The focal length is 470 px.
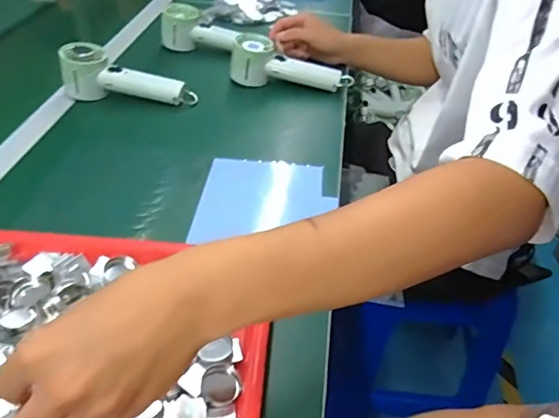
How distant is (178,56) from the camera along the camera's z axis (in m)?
0.85

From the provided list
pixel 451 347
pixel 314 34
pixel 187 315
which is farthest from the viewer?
pixel 451 347

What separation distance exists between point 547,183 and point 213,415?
29.8 centimetres

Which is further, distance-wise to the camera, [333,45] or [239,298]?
[333,45]

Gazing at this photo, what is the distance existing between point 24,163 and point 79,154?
0.08 meters

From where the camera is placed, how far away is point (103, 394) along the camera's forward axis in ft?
0.80

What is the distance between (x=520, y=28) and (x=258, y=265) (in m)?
0.30

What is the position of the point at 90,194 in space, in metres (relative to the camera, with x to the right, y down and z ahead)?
(-0.284, -0.021, 0.710)

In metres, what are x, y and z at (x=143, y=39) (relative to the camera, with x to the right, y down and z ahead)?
(-0.257, -0.321, 0.898)

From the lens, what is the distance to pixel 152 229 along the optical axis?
762 mm

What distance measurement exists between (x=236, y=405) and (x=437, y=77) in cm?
69.2

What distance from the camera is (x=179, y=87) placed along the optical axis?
0.71 m

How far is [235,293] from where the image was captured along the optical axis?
0.28 metres

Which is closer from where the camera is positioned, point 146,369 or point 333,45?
point 146,369

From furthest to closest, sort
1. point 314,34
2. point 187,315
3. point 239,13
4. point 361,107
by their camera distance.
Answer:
1. point 361,107
2. point 239,13
3. point 314,34
4. point 187,315

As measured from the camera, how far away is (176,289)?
26.8cm

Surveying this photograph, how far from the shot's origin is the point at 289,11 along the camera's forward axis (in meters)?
1.02

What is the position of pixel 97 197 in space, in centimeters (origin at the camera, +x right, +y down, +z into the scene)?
(-27.8, -1.8, 71.6)

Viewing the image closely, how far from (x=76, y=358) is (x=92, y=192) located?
51.6 cm

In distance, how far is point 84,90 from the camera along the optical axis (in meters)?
0.69

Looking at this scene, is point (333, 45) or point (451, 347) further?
point (451, 347)

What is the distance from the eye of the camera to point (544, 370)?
5.036 ft

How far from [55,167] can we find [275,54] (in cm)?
37.5
